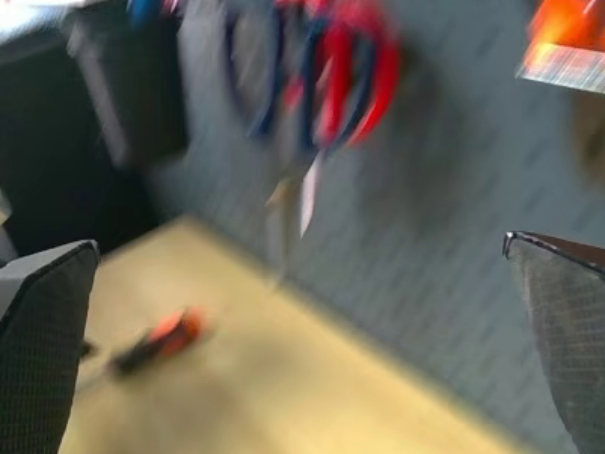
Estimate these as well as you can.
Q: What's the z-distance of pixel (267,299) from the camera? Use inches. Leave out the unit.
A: 21.1
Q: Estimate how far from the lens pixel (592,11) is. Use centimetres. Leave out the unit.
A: 20.1
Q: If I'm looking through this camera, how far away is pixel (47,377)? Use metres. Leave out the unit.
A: 0.081
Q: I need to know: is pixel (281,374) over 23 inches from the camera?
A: no
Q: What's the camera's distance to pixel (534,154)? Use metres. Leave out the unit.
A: 0.271
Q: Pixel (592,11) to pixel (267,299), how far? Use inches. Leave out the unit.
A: 15.1
